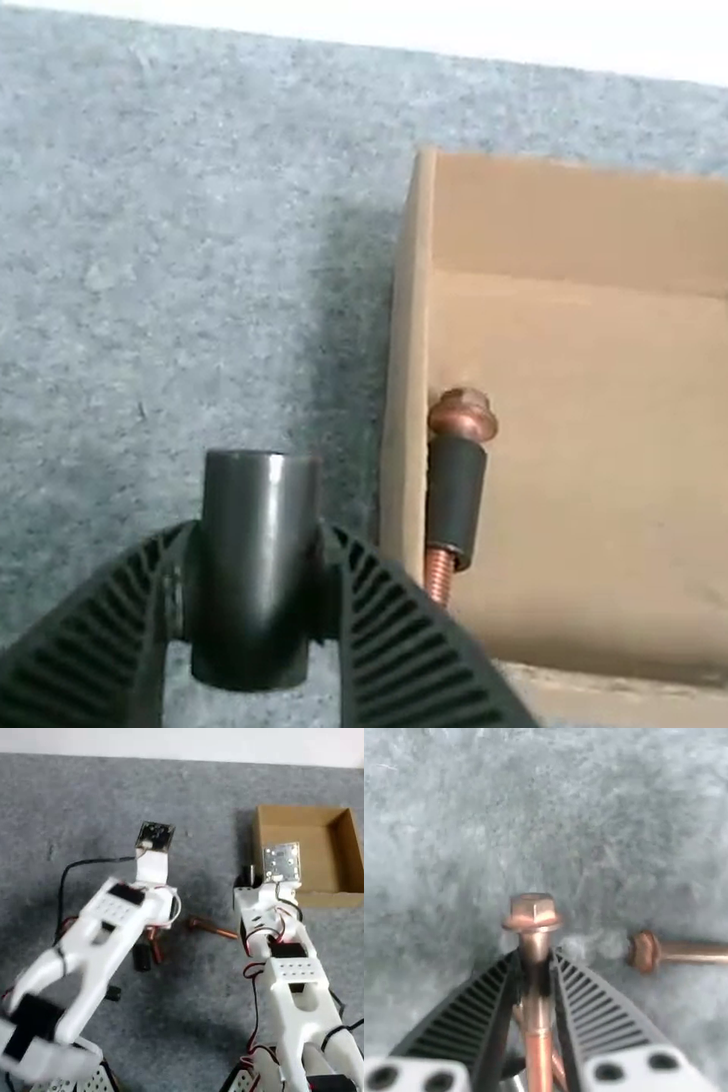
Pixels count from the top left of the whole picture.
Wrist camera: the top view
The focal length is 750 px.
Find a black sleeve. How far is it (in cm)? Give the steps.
Location: (258, 559)
Endpoints: (240, 690), (263, 452)
Size in the image = √((263 - 240)² + (690 - 452)²) = 239 px
Real size ≈ 3.4 cm
Distance from the camera = focal length × real size / size in the image = 750 × 3.4 / 239 = 10.7 cm
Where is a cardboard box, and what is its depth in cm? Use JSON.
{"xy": [414, 333], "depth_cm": 18.4}
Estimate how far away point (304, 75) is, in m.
0.323
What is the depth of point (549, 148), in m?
0.303
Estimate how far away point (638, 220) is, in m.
0.235
